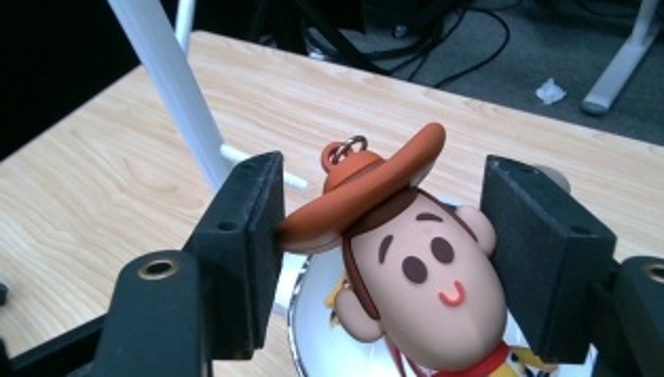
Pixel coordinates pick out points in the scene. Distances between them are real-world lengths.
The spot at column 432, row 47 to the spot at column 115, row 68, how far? ~1.039m
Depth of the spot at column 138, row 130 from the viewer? ~0.539m
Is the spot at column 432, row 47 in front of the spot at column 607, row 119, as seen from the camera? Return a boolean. false
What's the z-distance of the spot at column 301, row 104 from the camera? ~0.505m
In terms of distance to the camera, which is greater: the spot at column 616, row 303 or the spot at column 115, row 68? the spot at column 115, row 68
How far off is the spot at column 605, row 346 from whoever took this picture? ~0.071m
